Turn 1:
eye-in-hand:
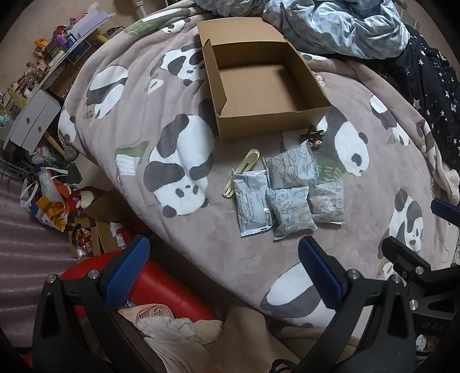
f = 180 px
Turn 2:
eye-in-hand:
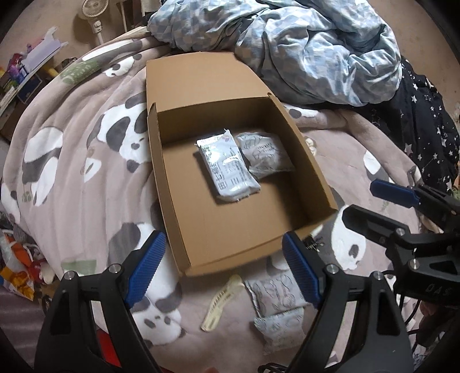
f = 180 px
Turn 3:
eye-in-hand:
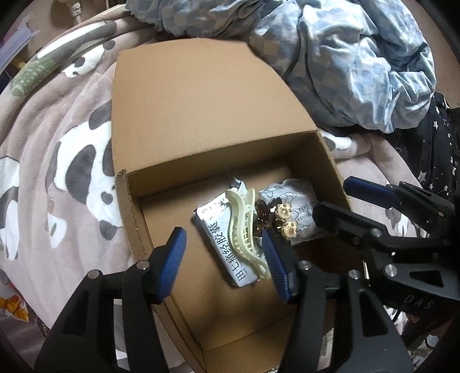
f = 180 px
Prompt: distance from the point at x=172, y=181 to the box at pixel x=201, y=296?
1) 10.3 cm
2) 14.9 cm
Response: 2) 14.9 cm

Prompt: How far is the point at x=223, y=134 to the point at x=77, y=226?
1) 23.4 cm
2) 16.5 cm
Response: 1) 23.4 cm

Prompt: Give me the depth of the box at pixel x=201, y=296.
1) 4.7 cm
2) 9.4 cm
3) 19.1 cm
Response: 3) 19.1 cm

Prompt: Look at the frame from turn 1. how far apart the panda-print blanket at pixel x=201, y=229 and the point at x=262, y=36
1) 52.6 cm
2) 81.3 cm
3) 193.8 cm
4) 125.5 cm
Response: 1) 52.6 cm

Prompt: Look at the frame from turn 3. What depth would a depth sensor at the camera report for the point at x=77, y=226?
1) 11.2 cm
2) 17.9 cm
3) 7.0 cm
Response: 2) 17.9 cm

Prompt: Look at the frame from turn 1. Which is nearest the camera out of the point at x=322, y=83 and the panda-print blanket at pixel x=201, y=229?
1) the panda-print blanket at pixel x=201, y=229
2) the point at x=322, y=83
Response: 1) the panda-print blanket at pixel x=201, y=229

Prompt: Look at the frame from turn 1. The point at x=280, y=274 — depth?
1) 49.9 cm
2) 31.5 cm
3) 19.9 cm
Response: 2) 31.5 cm

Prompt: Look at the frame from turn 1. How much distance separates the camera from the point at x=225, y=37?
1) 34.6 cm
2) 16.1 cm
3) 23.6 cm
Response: 1) 34.6 cm

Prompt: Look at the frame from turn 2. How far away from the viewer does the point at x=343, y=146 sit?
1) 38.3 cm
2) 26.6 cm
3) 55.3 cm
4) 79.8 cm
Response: 1) 38.3 cm

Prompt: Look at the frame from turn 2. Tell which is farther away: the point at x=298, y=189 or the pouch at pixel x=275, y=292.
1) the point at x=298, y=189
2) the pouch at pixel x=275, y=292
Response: 1) the point at x=298, y=189

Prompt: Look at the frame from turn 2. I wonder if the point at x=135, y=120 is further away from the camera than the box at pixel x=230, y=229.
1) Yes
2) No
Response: 1) Yes

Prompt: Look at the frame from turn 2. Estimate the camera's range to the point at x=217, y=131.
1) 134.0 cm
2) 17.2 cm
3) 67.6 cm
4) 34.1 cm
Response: 4) 34.1 cm

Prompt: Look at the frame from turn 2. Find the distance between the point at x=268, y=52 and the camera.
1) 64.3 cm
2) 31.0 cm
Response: 2) 31.0 cm

